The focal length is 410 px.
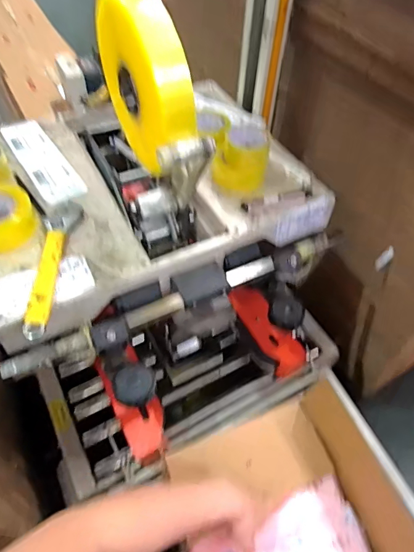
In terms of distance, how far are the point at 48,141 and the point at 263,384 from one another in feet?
2.449

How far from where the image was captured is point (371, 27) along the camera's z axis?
2.417 feet

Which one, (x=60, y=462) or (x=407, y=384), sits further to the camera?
(x=407, y=384)

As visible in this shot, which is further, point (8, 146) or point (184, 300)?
point (8, 146)

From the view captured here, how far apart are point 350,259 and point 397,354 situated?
1.070 feet

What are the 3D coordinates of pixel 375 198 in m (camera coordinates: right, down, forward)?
(0.415, -0.191, 0.976)

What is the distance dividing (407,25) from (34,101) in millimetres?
1107

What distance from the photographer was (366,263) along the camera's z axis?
106.8 cm

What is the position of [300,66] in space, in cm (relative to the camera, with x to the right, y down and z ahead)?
(24.1, -53.9, 103.0)

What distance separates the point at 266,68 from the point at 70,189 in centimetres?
51.7

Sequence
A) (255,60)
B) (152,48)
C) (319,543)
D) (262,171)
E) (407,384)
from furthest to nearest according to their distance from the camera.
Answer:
1. (407,384)
2. (255,60)
3. (262,171)
4. (319,543)
5. (152,48)

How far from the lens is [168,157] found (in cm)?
57.3

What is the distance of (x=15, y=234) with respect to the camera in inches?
29.08

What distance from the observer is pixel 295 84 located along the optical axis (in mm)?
1065

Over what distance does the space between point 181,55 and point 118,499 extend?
52.4 centimetres

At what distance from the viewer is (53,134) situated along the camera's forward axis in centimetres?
93.6

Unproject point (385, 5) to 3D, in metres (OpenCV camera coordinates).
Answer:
(0.316, -0.479, 0.693)

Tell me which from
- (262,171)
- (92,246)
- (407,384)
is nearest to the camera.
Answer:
(92,246)

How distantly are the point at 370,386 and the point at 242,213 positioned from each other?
2.846 feet

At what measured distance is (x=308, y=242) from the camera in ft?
2.730

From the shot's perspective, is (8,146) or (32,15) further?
(32,15)

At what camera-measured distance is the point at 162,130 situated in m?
0.577

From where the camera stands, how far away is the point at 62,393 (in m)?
1.007
